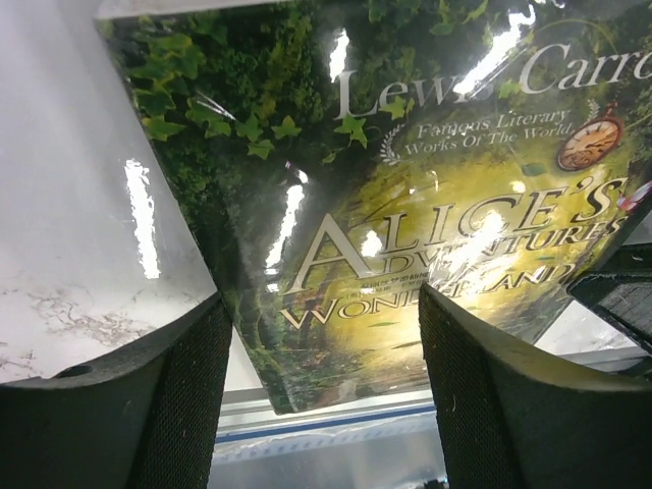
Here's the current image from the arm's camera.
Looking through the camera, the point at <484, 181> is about 0.114 m away.
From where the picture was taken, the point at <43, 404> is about 0.050 m away.
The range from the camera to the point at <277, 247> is 0.118 m.
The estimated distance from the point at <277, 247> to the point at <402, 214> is 0.038 m.
